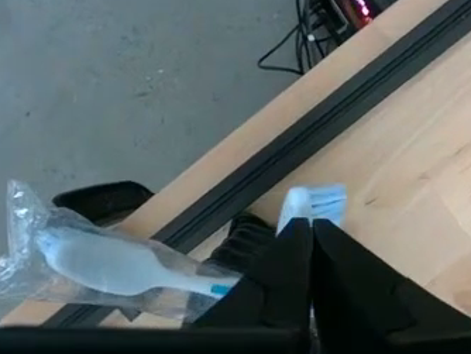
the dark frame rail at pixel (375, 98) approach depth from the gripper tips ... 14.7 cm
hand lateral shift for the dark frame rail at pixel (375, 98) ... 4.9 cm right
